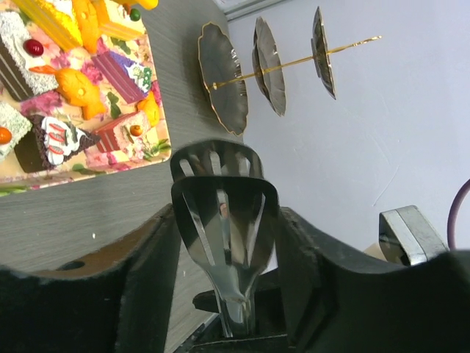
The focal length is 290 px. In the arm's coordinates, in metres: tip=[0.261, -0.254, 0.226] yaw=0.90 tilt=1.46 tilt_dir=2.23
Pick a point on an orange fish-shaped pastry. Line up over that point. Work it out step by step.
Orange fish-shaped pastry: at (77, 88)
Spot straight below the gripper: (229, 213)
Error right in the picture ≈ 0.016 m (measured parallel to the ground, though from here the point appears left of the landing spot)
Error up in the picture ≈ 0.163 m
Picture right, in the arm's axes = (cos(yaw), sin(yaw)) = (cos(0.90), sin(0.90)) = (0.622, 0.783)
Picture up, in the arm's axes = (-sin(yaw), cos(yaw)) = (-0.783, 0.622)
Move = error right × picture right + error up × picture up = 0.016 × (0.622, 0.783) + 0.163 × (-0.783, 0.622) = (-0.118, 0.114) m
Goal = tip + move = (0.261, -0.254) + (-0.118, 0.114) = (0.143, -0.140) m
Distance to move = √((-0.118)² + 0.114²) = 0.164 m
Already lined up (within 0.02 m)? 0.164 ≥ 0.02, so no
